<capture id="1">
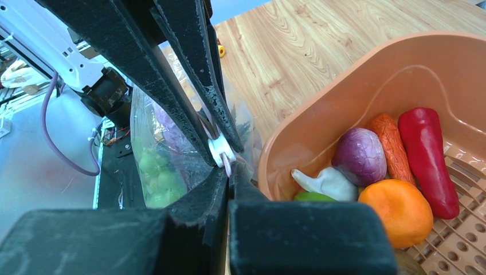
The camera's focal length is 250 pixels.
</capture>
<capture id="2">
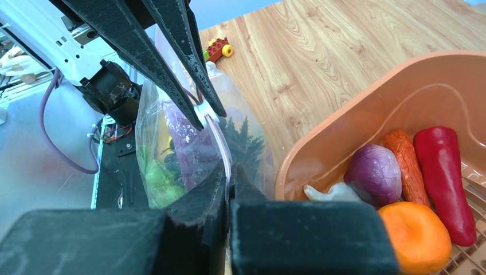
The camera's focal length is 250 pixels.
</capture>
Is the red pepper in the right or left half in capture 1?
Right.
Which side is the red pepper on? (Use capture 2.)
Right.
